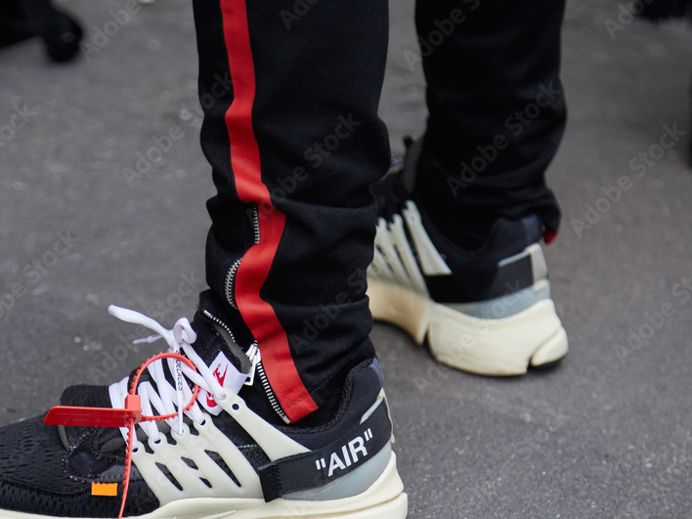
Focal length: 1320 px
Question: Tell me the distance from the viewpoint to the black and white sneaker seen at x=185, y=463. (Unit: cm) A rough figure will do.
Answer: 82 cm

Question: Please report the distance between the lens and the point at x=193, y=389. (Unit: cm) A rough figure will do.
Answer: 82 cm

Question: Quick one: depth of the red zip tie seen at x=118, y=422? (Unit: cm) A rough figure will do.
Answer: 82 cm

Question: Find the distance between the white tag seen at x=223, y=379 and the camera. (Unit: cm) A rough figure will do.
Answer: 81 cm

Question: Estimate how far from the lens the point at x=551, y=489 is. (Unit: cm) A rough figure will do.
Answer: 91 cm

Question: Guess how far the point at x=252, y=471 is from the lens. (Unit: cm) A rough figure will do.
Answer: 82 cm

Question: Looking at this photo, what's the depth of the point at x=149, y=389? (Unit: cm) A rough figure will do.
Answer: 83 cm

